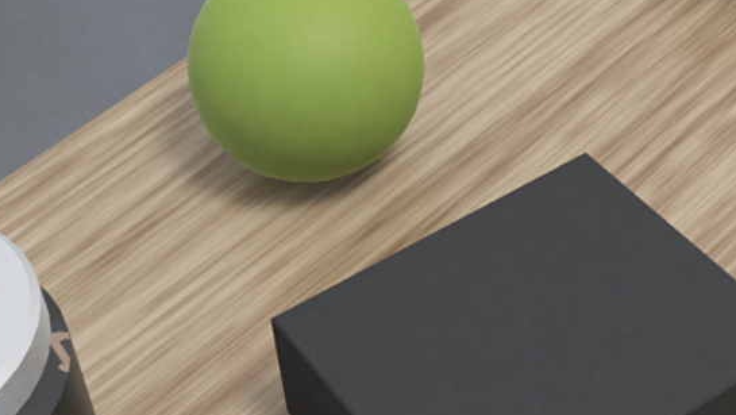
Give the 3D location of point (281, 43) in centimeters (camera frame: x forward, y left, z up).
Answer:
(50.2, 2.8, 5.3)

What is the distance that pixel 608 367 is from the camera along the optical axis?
0.427m

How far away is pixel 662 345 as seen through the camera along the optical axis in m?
0.431

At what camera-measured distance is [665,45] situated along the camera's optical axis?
594 millimetres

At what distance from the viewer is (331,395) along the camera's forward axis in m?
0.431

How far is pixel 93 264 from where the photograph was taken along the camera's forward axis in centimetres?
53.4

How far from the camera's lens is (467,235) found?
0.467 meters

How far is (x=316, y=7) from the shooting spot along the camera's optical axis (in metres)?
0.506

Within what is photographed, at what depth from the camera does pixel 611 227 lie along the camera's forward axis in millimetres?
465

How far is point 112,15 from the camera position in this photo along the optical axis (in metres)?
1.682
